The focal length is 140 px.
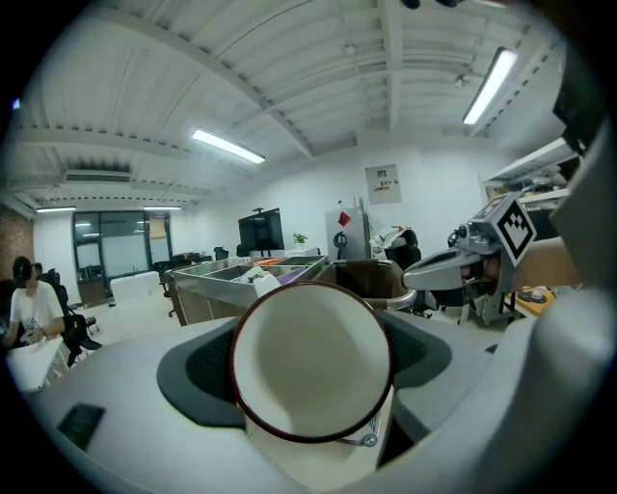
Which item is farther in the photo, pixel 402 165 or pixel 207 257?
pixel 207 257

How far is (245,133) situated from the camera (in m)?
1.789

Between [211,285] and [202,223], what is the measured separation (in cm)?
487.5

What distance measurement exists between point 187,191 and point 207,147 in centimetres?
205.9

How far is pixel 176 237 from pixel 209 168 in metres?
3.061

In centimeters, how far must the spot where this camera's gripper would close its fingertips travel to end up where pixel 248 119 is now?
224.7

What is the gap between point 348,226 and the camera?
1.825m

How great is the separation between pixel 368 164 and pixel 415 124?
110.0cm

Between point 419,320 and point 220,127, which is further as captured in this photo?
point 220,127

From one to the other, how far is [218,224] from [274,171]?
2.281 metres

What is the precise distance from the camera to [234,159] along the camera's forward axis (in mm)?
2481

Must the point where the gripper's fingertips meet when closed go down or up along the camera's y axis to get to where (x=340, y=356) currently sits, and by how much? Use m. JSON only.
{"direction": "down", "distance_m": 0.020}

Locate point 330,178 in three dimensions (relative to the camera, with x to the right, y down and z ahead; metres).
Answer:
(0.346, -1.127, 2.360)

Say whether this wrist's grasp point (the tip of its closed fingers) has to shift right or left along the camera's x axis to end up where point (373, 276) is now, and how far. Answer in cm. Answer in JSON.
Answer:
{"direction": "right", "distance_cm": 28.7}

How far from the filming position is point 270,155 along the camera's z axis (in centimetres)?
256.8

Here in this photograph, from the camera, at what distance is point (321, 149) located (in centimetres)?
237.6

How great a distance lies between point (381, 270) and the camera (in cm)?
61.3

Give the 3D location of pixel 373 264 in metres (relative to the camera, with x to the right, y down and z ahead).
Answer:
(0.292, 0.097, 0.635)

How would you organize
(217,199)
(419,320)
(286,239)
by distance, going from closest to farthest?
(419,320) → (286,239) → (217,199)

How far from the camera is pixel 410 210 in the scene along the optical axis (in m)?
1.786

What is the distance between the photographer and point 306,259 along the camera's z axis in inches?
30.94

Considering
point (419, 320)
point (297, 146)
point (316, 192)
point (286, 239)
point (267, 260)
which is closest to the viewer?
point (419, 320)

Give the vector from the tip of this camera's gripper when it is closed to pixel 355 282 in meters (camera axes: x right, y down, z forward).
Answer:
(0.211, 0.133, 0.565)

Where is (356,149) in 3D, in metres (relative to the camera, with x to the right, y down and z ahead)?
(0.770, -1.580, 2.122)

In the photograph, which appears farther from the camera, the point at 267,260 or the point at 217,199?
the point at 217,199

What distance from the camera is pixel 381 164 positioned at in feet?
6.077

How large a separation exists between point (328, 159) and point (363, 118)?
897mm
